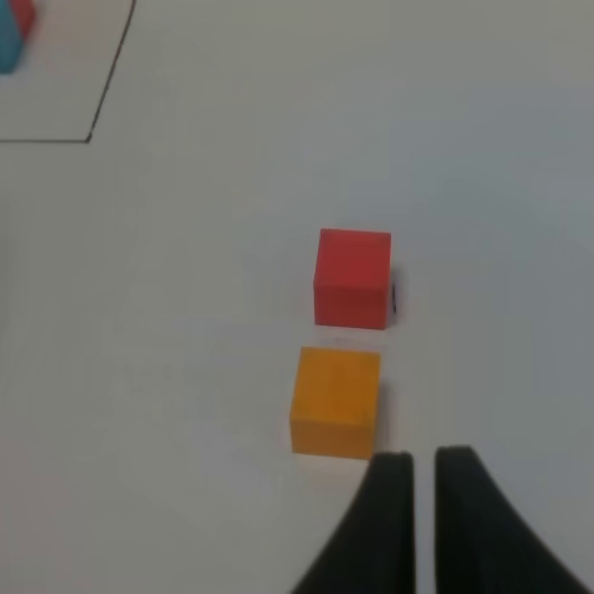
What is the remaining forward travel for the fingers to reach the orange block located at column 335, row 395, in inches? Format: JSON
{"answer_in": 8.6}

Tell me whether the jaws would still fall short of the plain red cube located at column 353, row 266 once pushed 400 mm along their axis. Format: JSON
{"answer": false}

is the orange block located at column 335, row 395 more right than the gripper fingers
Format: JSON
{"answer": false}

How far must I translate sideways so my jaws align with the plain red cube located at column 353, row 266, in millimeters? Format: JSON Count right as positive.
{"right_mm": -15}

